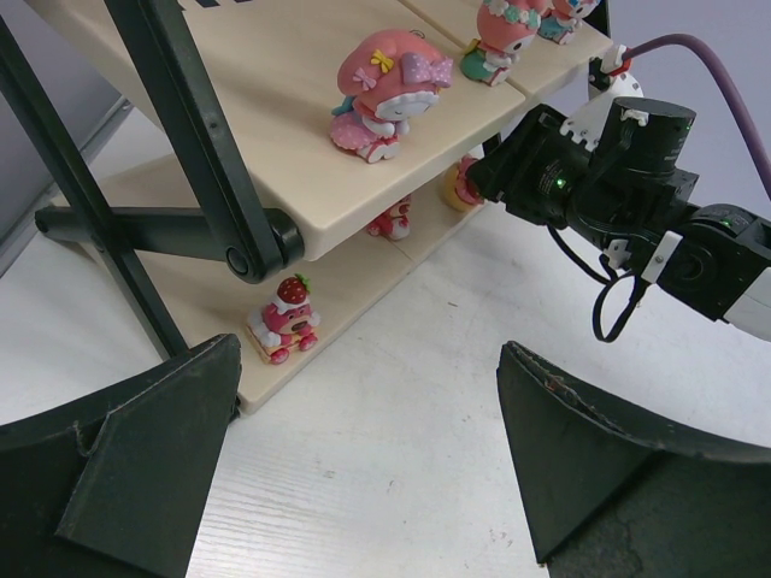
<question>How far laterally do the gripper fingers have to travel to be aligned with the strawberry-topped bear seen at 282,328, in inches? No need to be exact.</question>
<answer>left by 3 in</answer>
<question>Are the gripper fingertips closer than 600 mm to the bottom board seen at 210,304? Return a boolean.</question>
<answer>true</answer>
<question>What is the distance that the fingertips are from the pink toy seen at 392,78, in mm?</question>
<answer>roughly 101 mm</answer>
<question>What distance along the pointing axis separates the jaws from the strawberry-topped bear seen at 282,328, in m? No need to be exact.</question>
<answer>roughly 0.12 m</answer>
